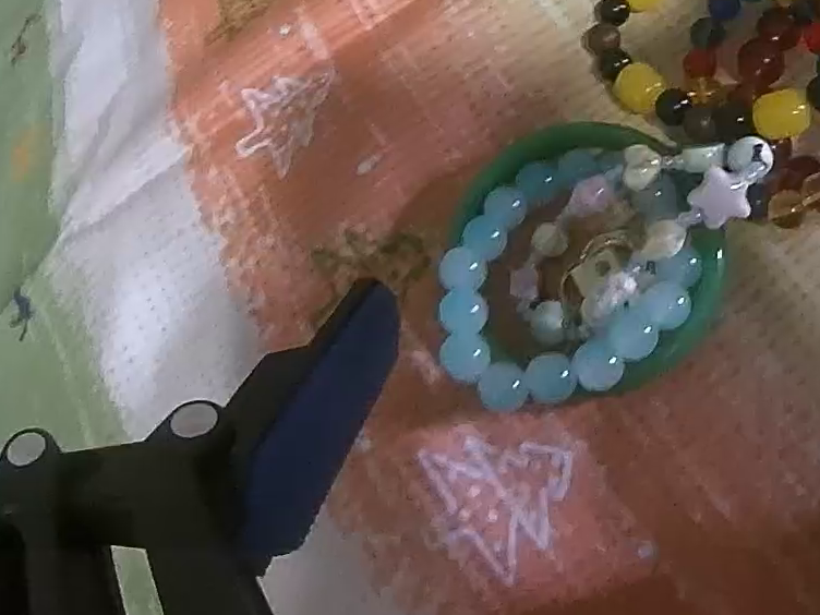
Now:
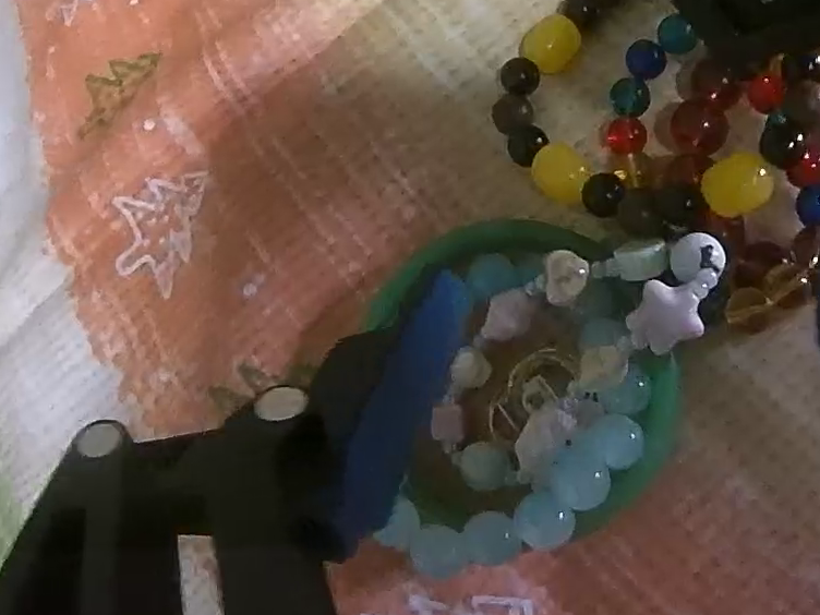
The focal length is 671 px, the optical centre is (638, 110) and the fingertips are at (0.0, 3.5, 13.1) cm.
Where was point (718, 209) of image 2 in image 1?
[769, 124]
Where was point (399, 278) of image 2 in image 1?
[498, 162]
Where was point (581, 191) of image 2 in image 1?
[655, 103]
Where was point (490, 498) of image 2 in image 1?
[553, 347]
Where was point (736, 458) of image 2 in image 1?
[767, 340]
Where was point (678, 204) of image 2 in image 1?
[734, 119]
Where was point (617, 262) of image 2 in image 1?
[684, 157]
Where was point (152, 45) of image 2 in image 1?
out of view
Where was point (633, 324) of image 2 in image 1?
[693, 201]
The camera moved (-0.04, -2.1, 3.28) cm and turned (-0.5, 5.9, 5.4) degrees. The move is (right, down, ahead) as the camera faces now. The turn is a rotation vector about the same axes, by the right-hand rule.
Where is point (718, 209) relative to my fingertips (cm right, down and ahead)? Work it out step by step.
Match in image 1: (769, 124)
Lens distortion: small
Corrected for the turn = (769, 124) rotated by (0.5, -5.9, -5.4) degrees = (699, 109)
Parallax in y = 109 - 209 = -100 px
Pixels from centre = 109 - 110 = -1 px
Depth = (focal length * move down - pixels from centre * move ahead) / parallax = (671 * (-2.1) - (-1) * 3.28) / (-100) = (-1409.1 - (-3.28)) / (-100) = -1405.82 / (-100) = 14.1 cm
Right of the camera = (x - centre x) * depth / focal length = (718 - 638) * 14.1 / 671 = 1.7 cm
Down from the camera = (y - centre y) * depth / focal length = (209 - 110) * 14.1 / 671 = 2.1 cm
Offset = (right, down, depth) - fingertips = (1.7, 2.1, 14.1) - (0.0, 3.5, 13.1) = (1.7, -1.4, 1.0) cm
Between the fingers? maybe
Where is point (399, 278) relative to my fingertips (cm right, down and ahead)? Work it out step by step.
Match in image 1: (498, 162)
Lens distortion: too large to triangulate
Depth by eye ~ 14.2 cm
Right of the camera ~ -5.4 cm
Down from the camera ~ 3.8 cm
Offset = (right, down, depth) - fingertips = (-5.4, 3.8, 14.2) - (0.0, 3.5, 13.1) = (-5.4, 0.3, 1.1) cm
Between the fingers? no
